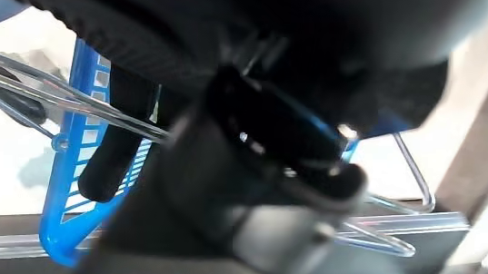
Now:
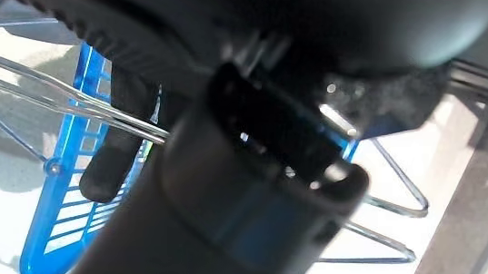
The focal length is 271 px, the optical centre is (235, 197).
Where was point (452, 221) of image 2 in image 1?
[485, 119]
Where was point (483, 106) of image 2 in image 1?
out of view
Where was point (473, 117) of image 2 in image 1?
out of view
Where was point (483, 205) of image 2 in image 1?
out of view
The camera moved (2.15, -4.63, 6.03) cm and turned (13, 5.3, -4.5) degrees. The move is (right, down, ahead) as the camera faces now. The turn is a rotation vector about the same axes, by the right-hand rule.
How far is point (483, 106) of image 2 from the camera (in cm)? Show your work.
Match in image 1: out of view, so can't triangulate
Depth ~ 55.4 cm
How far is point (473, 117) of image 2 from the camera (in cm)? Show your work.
Match in image 1: out of view, so can't triangulate
Depth ~ 55.9 cm
